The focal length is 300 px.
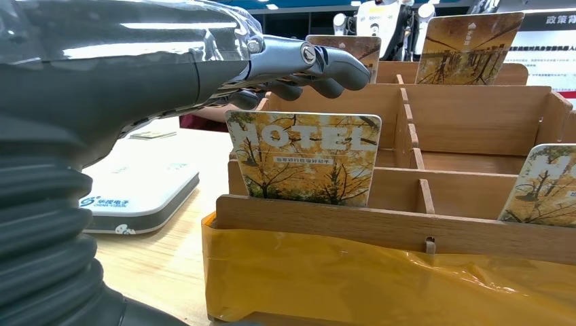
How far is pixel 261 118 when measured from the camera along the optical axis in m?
0.091

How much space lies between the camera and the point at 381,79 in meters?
0.215

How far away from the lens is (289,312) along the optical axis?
0.123 meters

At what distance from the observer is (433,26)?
0.544 feet

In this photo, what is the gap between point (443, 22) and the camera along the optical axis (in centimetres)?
16.3

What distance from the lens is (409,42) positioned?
1.399m
